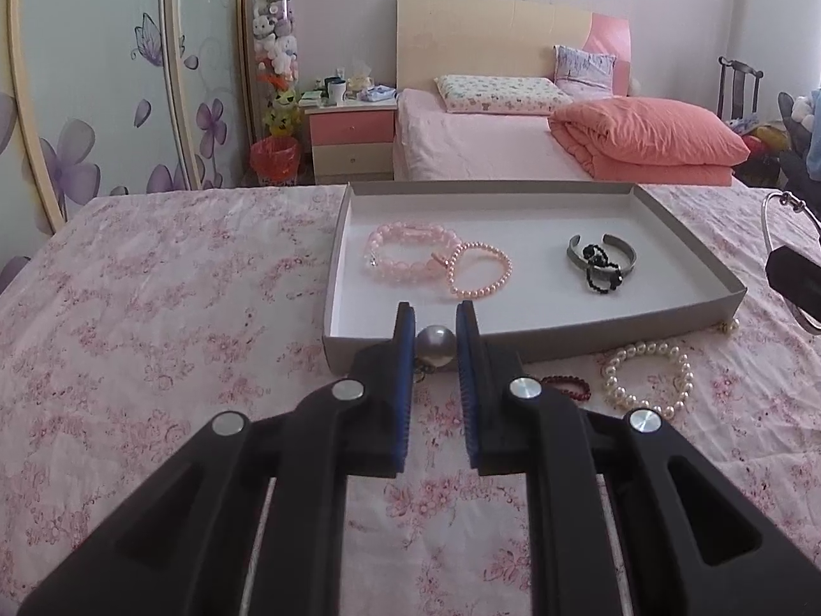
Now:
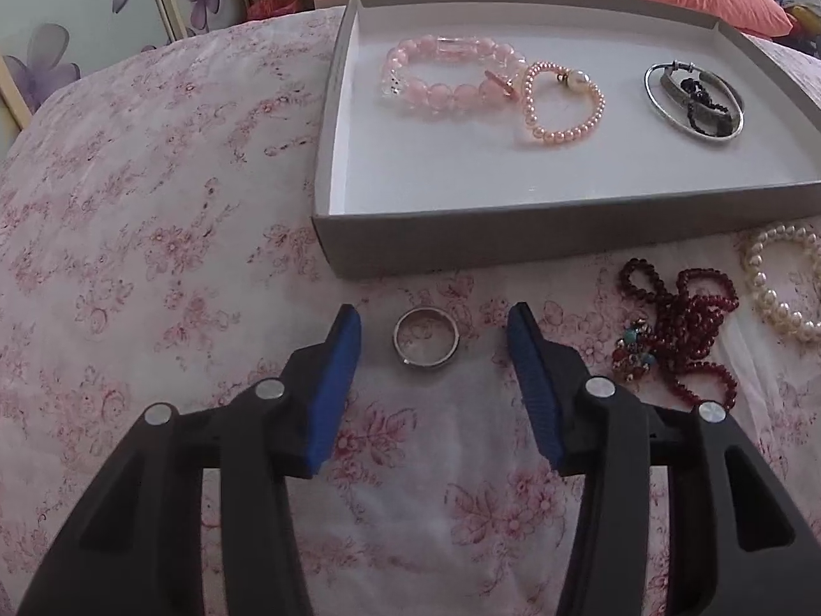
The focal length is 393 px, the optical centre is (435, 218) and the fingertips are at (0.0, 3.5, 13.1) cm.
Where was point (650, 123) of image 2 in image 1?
[553, 280]
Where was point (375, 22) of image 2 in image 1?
[363, 207]
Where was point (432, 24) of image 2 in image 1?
[403, 210]
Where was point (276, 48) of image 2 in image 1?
[290, 217]
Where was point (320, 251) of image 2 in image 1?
[323, 357]
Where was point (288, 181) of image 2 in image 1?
[302, 317]
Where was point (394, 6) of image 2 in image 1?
[377, 196]
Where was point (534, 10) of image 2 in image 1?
[476, 200]
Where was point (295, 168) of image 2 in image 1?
[306, 309]
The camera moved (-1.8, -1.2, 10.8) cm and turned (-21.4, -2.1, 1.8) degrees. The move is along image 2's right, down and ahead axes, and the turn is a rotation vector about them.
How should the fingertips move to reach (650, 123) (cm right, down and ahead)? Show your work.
Same point in image 1: (553, 280)
Lens distortion: too large to triangulate
Depth by eye: about 19.4 cm
Right of the camera: about 12.2 cm
Down from the camera: about -5.4 cm
Offset = (right, down, depth) - fingertips = (12.2, -5.4, 19.4) - (0.0, 3.5, 13.1) = (12.2, -8.9, 6.3) cm
Between the fingers? no
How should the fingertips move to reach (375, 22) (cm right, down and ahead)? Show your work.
Same point in image 1: (363, 207)
Lens distortion: too large to triangulate
Depth by eye: about 24.7 cm
Right of the camera: about -4.2 cm
Down from the camera: about -13.6 cm
Offset = (right, down, depth) - fingertips = (-4.2, -13.6, 24.7) - (0.0, 3.5, 13.1) = (-4.2, -17.1, 11.6) cm
Between the fingers? no
